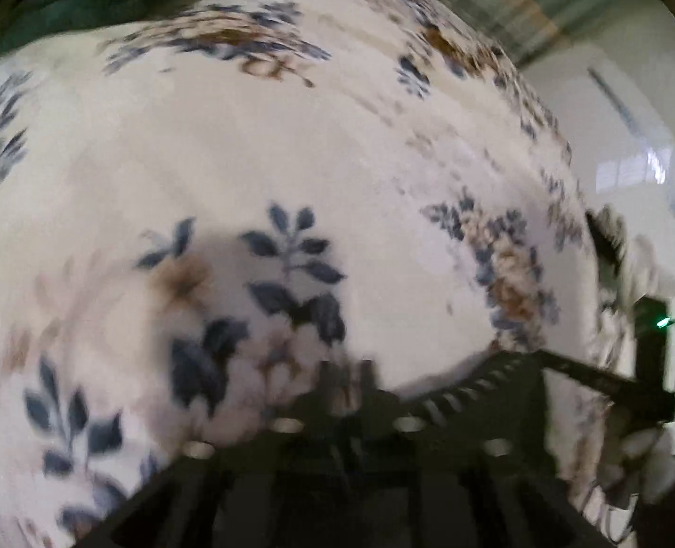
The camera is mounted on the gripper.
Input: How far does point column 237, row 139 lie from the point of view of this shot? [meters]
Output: about 0.171 m
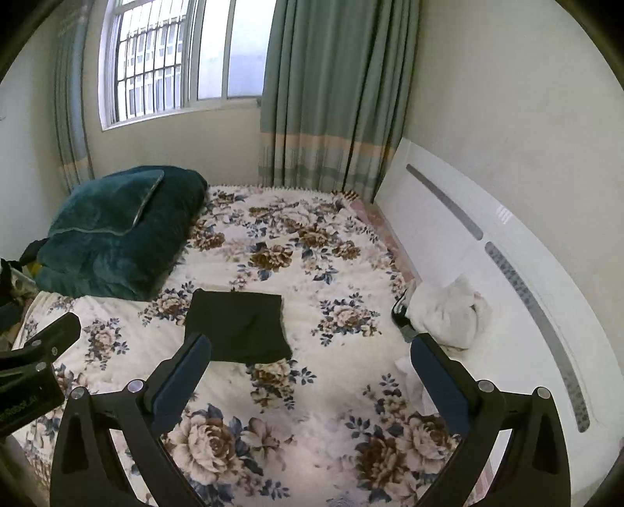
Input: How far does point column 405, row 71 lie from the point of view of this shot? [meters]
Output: about 0.967 m
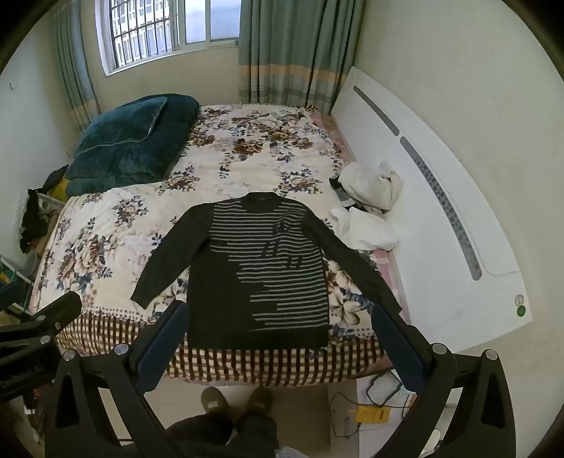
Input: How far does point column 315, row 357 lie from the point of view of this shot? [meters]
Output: about 0.589 m
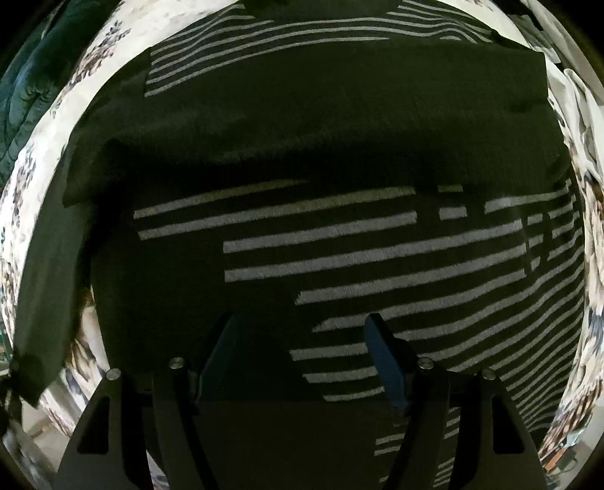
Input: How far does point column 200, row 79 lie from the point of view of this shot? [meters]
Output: about 0.189 m
